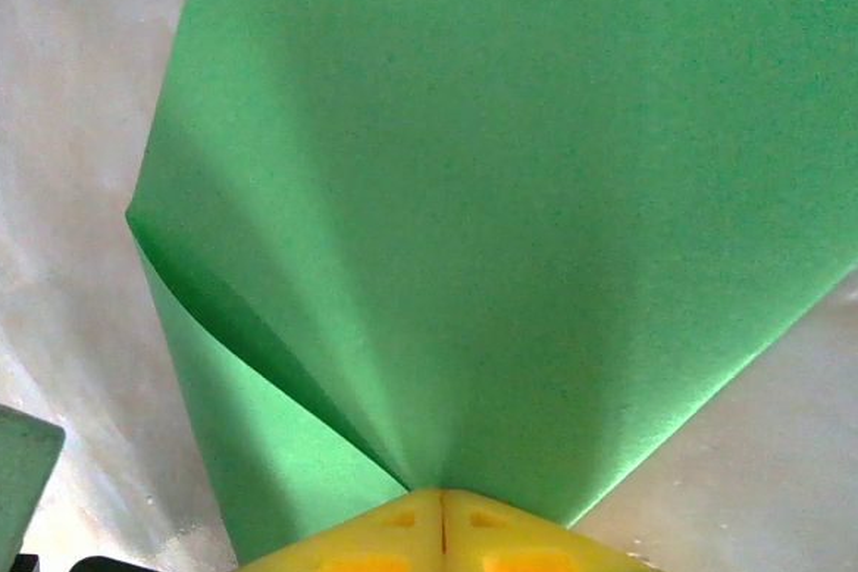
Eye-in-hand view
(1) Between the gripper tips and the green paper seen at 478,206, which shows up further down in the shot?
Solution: the gripper tips
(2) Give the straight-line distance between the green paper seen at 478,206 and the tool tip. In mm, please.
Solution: roughly 51 mm
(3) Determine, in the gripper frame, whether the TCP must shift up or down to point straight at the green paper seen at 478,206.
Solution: up
